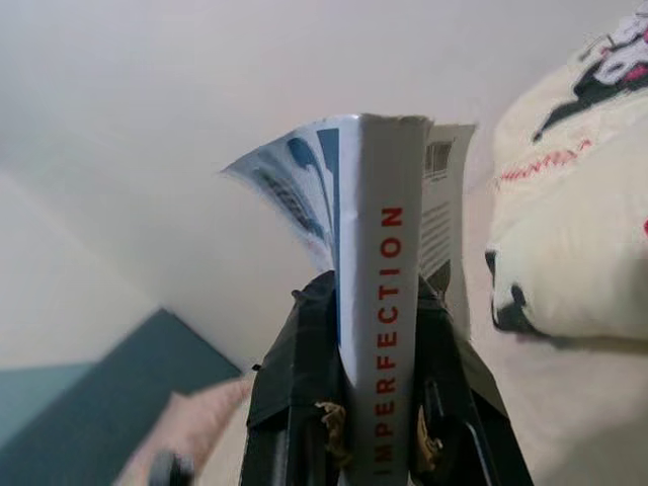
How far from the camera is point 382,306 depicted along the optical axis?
0.066m

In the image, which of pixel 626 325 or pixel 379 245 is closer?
pixel 379 245

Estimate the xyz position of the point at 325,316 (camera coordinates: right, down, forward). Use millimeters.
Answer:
(0, 15, 75)

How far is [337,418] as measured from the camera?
0.199 ft

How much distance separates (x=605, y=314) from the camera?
229 mm

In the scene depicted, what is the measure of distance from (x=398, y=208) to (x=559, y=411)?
287 millimetres

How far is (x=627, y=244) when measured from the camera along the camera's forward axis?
0.692ft

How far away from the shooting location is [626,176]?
0.241 metres

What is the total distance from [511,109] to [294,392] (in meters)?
0.820

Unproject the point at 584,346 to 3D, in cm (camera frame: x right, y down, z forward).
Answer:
(18.9, 8.0, 29.9)

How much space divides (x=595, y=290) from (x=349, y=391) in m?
0.215

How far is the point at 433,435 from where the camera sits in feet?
0.203

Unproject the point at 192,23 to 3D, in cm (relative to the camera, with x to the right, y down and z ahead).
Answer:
(-28.2, -45.7, 89.0)

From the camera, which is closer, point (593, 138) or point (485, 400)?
point (485, 400)

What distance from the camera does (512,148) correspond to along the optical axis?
2.178ft

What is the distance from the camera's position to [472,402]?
0.061 meters

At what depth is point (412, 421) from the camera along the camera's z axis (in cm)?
7.1

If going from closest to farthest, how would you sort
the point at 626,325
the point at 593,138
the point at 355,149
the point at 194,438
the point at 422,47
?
the point at 355,149, the point at 626,325, the point at 593,138, the point at 422,47, the point at 194,438

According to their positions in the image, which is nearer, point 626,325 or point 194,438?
point 626,325

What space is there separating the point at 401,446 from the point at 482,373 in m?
0.019

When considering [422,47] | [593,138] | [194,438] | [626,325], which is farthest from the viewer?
[194,438]

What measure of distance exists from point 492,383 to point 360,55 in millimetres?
868

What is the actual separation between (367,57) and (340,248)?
859 mm
